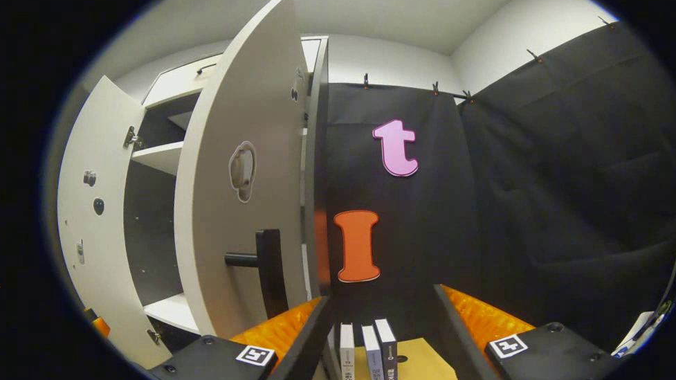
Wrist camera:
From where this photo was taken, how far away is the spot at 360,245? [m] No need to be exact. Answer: I'd say 0.81 m.
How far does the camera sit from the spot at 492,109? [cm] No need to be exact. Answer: I'd say 81 cm.
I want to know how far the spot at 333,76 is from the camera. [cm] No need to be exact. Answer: Depth: 134 cm.
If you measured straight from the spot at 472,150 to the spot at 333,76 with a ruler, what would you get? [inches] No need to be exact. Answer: I get 41 in.
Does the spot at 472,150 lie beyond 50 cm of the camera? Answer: Yes.
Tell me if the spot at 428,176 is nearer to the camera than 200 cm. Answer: Yes.
